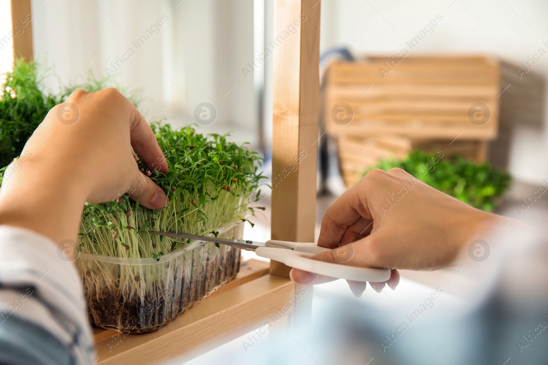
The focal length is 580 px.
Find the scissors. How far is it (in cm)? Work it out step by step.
Pixel: (293, 257)
Opposite edges: (141, 231), (389, 277)
Size in pixels = √((389 - 141)² + (277 - 231)²) = 252 px
True size ≈ 18.7 cm
Depth = focal length × true size / size in pixels = 580 × 18.7 / 252 = 43.0 cm
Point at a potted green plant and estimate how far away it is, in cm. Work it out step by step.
Pixel: (165, 262)
Opposite edges: (97, 324), (237, 145)
Size in pixels = √((237 - 97)² + (324 - 145)²) = 227 px
True size ≈ 18.0 cm
Depth = focal length × true size / size in pixels = 580 × 18.0 / 227 = 46.0 cm
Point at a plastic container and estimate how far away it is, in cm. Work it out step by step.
Pixel: (156, 283)
Opposite edges: (89, 302), (238, 257)
Size in pixels = √((238 - 89)² + (302 - 257)²) = 156 px
True size ≈ 12.3 cm
Depth = focal length × true size / size in pixels = 580 × 12.3 / 156 = 45.7 cm
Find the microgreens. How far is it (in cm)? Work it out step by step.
Pixel: (183, 194)
Opposite edges: (83, 250), (253, 151)
Size in pixels = √((253 - 83)² + (250 - 151)²) = 197 px
True size ≈ 15.9 cm
Depth = focal length × true size / size in pixels = 580 × 15.9 / 197 = 46.8 cm
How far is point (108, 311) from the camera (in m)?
0.454
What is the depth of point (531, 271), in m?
0.396
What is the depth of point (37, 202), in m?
0.340
